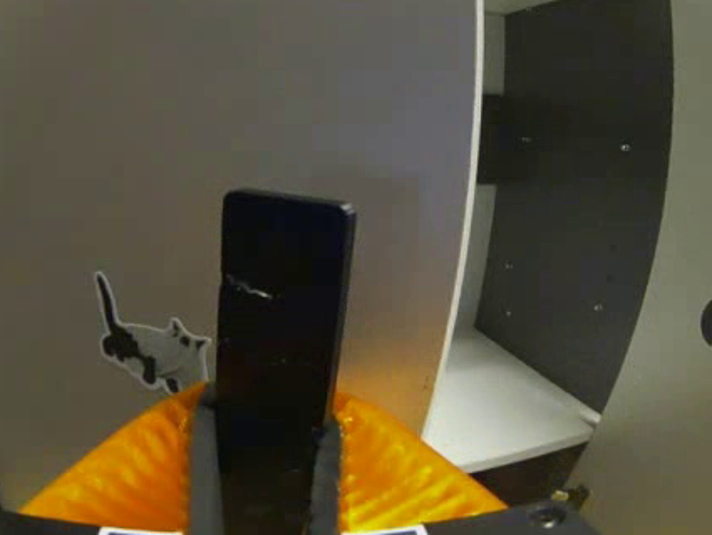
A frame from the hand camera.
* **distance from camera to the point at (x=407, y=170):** 13.3 cm
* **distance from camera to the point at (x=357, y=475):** 10.3 cm
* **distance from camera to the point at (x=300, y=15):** 12.5 cm
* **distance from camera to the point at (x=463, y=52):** 12.2 cm
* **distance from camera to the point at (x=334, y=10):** 12.4 cm
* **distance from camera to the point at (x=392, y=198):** 13.6 cm
